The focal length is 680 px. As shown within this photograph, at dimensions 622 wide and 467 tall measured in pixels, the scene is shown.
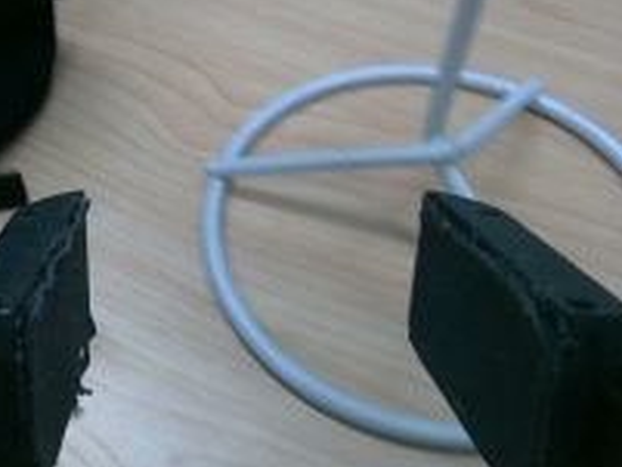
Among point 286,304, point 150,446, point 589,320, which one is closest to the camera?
point 589,320

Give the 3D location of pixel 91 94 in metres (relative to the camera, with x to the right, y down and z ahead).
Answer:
(-0.082, -0.052, 0.240)

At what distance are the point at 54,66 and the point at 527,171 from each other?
173 millimetres

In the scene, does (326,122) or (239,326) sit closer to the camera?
(239,326)

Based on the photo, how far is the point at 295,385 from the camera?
175 millimetres

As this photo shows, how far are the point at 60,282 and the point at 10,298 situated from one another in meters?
0.011

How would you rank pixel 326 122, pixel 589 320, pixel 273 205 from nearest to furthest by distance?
pixel 589 320 < pixel 273 205 < pixel 326 122

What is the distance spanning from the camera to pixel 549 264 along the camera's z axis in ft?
0.280

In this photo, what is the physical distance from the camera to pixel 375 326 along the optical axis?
19.1cm

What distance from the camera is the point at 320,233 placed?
0.682ft

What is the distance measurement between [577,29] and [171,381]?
0.203m

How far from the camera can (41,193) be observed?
21.1cm

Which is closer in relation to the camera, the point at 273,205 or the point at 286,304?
the point at 286,304

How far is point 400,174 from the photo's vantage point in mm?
223

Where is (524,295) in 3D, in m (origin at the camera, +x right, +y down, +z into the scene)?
(0.023, 0.007, 0.080)

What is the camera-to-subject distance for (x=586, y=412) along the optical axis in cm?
7.8

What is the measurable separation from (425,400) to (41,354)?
125 millimetres

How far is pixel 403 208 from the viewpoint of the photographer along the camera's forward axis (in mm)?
215

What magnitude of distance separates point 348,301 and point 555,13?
0.518 ft

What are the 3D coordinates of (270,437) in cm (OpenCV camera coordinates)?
(-1.0, 5.1, 17.0)

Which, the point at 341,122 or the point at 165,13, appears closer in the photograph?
the point at 341,122

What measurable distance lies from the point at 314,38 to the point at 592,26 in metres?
0.105

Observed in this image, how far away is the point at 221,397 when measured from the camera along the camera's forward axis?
0.574ft
